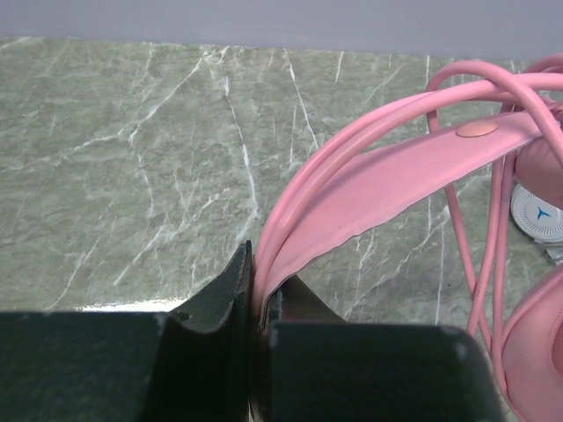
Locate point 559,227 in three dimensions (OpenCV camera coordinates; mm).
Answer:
(343, 17, 418)

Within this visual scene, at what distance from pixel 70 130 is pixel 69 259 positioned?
6.44 inches

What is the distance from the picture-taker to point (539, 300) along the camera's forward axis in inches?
6.65

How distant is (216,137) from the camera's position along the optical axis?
1.481 feet

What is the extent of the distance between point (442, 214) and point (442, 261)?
6.6 cm

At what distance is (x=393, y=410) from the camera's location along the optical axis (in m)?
0.03

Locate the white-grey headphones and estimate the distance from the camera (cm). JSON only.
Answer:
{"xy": [537, 214], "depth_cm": 43.5}

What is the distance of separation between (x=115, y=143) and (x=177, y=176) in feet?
0.29

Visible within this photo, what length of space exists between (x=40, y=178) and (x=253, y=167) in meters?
0.25

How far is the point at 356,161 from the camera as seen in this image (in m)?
0.11

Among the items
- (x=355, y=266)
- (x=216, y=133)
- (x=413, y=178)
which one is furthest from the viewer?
(x=216, y=133)

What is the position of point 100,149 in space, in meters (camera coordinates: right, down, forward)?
(-0.221, -0.078, 0.420)

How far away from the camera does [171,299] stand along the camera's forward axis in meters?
0.38

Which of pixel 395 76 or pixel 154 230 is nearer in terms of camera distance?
pixel 154 230

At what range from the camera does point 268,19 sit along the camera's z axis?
47.4 cm

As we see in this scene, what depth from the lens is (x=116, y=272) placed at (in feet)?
1.24

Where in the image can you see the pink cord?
(486, 255)

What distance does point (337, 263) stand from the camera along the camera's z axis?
42.1 centimetres

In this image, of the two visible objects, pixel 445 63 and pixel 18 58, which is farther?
pixel 445 63
